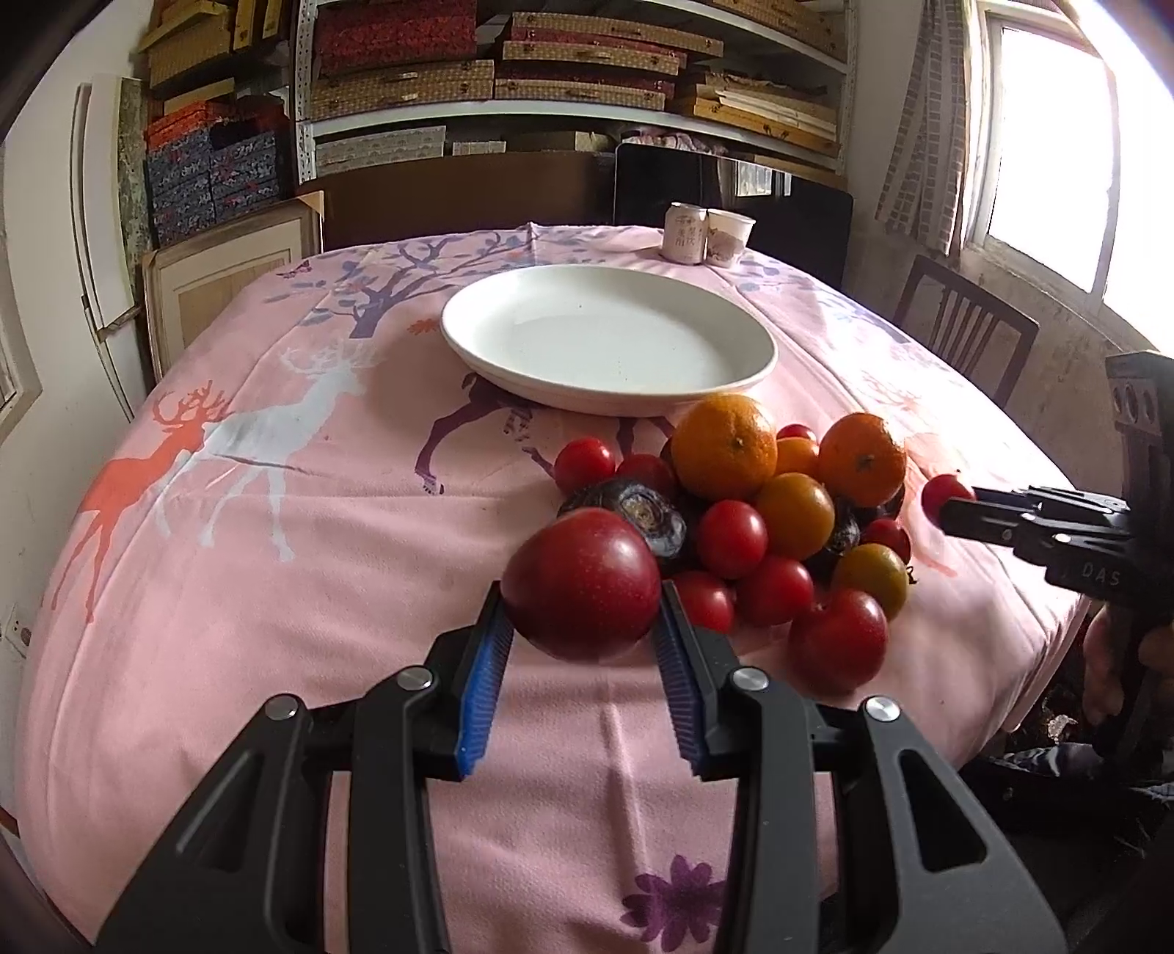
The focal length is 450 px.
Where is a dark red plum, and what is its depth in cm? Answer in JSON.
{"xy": [582, 584], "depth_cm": 9.7}
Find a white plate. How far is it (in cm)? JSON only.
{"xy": [610, 335], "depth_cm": 36.5}
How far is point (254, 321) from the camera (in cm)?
38.9
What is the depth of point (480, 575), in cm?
18.6
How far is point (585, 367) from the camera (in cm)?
31.7
